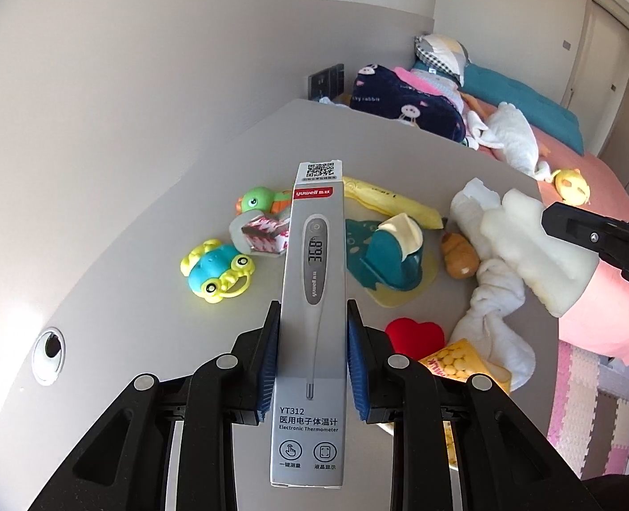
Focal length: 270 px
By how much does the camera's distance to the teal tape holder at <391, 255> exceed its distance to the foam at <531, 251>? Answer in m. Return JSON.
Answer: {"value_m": 0.091}
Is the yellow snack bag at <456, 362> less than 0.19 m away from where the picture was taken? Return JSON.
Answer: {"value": true}
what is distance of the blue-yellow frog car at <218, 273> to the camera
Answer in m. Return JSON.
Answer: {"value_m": 0.210}
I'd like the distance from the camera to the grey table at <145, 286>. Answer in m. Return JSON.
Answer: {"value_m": 0.229}
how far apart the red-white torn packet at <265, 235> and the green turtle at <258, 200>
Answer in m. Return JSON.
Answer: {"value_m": 0.043}
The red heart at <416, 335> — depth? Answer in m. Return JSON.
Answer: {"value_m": 0.187}
